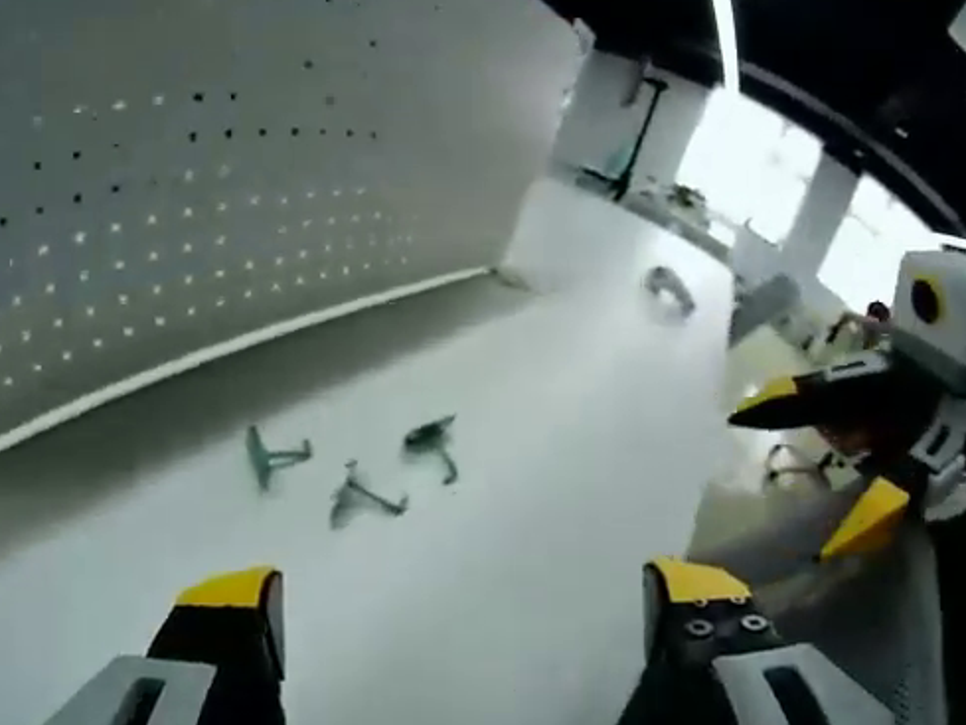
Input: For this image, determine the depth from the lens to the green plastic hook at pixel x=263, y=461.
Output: 0.232 meters.
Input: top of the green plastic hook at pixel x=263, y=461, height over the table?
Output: 0.017 meters.
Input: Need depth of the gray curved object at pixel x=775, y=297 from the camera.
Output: 0.816 meters.
